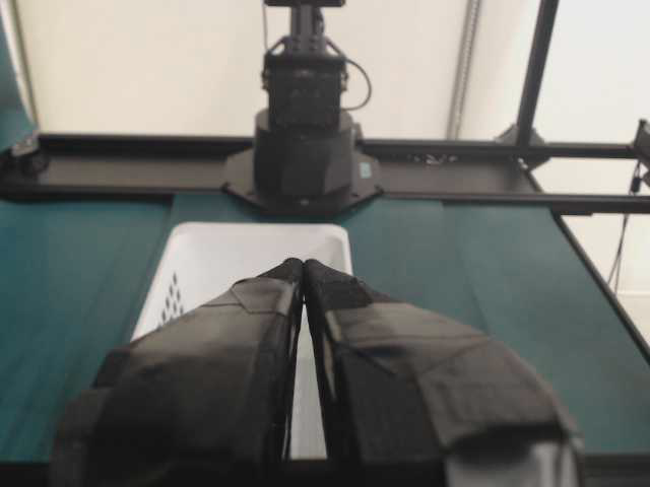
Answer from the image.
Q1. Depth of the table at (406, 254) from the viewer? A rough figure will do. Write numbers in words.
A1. seventy centimetres

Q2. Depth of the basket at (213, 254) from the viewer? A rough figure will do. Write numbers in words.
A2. fifty-three centimetres

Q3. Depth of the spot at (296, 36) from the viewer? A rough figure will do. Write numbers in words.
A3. sixty-seven centimetres

